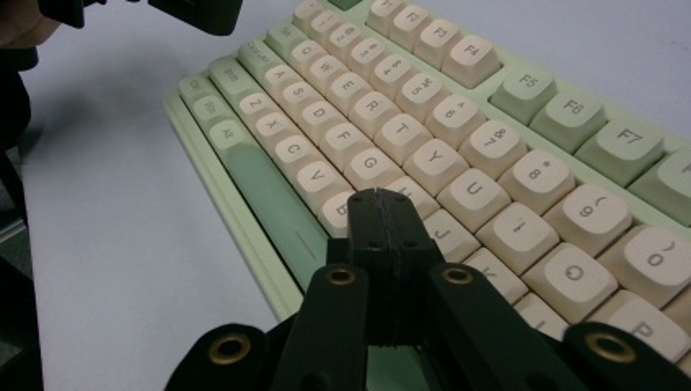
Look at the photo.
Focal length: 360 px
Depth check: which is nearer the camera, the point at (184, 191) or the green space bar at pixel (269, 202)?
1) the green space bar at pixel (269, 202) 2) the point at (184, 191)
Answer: 1
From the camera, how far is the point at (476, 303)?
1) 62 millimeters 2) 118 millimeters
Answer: 1
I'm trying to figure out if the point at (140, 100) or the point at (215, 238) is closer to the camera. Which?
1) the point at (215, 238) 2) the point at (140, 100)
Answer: 1
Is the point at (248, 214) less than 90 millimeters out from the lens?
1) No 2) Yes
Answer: 1
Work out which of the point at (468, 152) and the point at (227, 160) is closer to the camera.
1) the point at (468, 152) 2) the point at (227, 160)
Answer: 1
